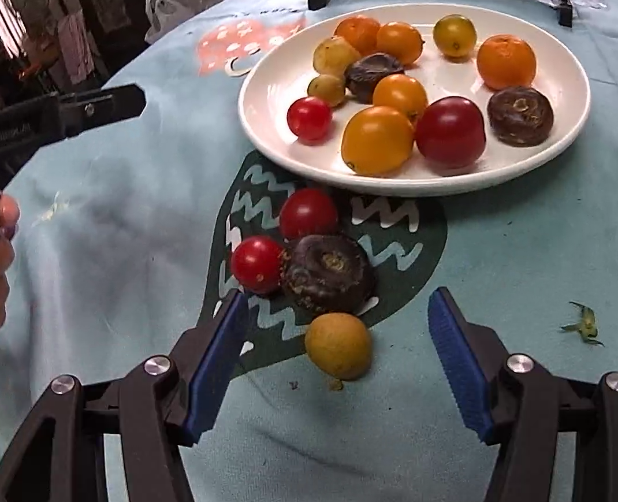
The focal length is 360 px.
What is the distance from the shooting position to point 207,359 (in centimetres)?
8.7

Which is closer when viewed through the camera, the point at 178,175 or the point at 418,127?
the point at 418,127

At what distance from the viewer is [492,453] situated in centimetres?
10.9

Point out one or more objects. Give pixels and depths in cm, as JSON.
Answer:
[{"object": "small green stem scrap", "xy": [584, 326], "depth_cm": 11.9}, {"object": "small yellow fruit", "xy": [338, 345], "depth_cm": 13.4}, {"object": "white plate", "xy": [571, 122], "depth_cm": 15.1}, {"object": "dark fruit", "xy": [328, 272], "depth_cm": 15.5}]

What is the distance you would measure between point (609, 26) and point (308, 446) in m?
0.494

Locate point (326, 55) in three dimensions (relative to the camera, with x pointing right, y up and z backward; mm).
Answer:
(11, 149, -244)

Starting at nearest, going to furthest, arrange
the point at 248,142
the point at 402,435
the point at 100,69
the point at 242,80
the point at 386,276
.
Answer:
the point at 402,435 < the point at 386,276 < the point at 248,142 < the point at 242,80 < the point at 100,69

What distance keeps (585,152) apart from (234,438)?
25.6cm

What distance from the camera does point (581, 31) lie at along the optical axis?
0.809 feet

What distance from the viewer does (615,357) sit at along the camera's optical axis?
0.107 m

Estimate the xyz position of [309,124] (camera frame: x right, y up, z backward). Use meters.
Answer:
(0.000, 0.078, -0.211)

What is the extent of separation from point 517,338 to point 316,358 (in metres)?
0.086

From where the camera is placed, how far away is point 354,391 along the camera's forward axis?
0.144 meters

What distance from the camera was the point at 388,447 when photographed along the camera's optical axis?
12.6cm

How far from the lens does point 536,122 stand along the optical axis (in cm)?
16.3

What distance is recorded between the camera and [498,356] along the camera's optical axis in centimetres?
8.0

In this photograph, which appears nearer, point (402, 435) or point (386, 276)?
point (402, 435)

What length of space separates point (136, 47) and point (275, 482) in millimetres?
1817
